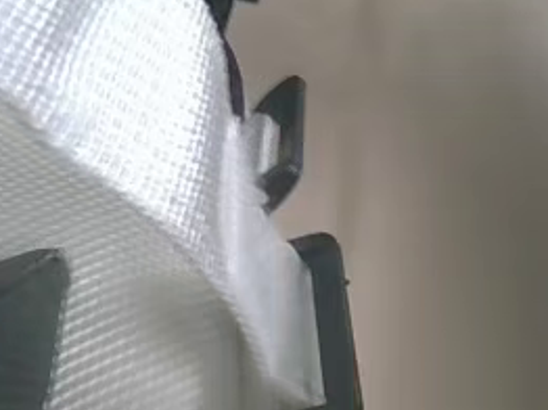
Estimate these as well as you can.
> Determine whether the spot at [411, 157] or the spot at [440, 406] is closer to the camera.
The spot at [440, 406]
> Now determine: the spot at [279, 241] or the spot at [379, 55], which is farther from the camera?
The spot at [379, 55]
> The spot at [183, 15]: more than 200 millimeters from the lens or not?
No
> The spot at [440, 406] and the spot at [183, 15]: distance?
Roughly 122 millimeters
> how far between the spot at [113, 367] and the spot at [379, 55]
Roughly 182 millimeters
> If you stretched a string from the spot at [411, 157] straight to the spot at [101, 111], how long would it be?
Roughly 163 millimeters
